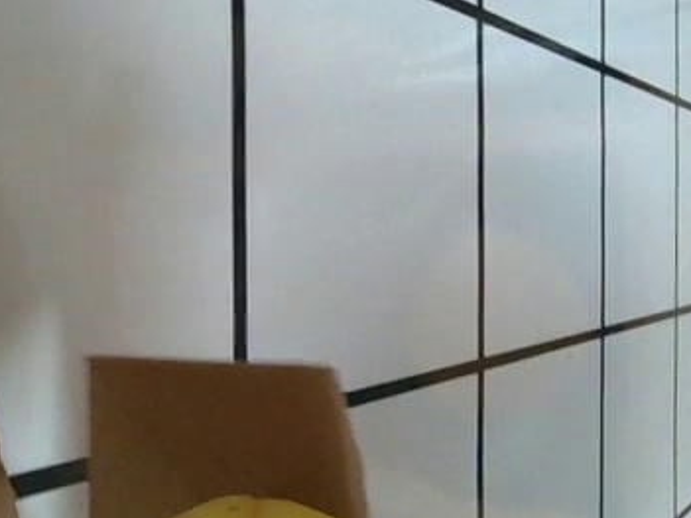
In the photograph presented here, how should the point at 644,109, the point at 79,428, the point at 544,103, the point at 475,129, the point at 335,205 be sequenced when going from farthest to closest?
1. the point at 644,109
2. the point at 544,103
3. the point at 475,129
4. the point at 335,205
5. the point at 79,428

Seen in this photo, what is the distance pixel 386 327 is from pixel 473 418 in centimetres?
5.4

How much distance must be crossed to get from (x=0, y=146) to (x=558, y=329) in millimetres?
212

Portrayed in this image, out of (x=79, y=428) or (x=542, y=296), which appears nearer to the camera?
(x=79, y=428)

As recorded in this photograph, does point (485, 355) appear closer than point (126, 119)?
No

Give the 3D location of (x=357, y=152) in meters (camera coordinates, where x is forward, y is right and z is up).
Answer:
(0.180, 0.002, 0.024)

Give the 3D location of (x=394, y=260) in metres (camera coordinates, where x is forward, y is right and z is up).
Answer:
(0.193, 0.011, 0.000)

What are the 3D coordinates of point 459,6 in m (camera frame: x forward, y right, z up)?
(0.218, 0.031, 0.069)

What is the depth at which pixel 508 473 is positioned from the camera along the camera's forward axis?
247mm

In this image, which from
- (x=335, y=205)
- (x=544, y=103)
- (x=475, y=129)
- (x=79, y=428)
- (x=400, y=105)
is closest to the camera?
(x=79, y=428)

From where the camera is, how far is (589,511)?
0.994 ft

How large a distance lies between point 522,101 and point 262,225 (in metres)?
0.127

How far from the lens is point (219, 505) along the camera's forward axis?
0.284 feet

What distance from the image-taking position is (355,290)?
18.0cm

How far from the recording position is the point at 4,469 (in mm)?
108

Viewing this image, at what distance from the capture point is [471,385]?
0.744 feet

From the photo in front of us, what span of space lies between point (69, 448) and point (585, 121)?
9.13 inches

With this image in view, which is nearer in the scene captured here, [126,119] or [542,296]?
[126,119]

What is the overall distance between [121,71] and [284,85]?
0.042 metres

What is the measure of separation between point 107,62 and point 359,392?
96 millimetres

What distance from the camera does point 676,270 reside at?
15.35 inches

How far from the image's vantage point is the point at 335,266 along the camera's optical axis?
0.174m

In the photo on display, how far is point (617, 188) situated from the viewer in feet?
1.057
